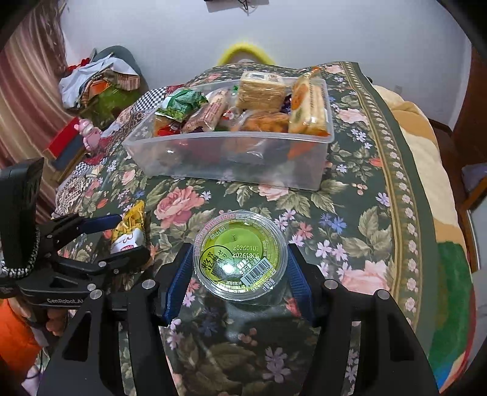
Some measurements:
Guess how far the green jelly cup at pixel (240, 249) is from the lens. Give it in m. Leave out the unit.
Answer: 0.109
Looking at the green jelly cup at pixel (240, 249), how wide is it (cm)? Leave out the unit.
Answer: 5.7
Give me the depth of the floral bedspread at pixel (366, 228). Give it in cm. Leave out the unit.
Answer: 14.3
